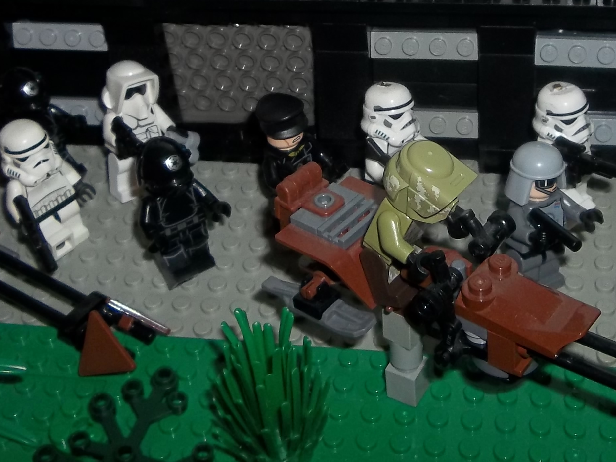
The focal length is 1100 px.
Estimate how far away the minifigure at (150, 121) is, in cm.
33.0
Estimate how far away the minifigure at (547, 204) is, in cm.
28.5
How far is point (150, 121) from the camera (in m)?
0.32
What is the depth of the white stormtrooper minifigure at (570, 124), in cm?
30.7
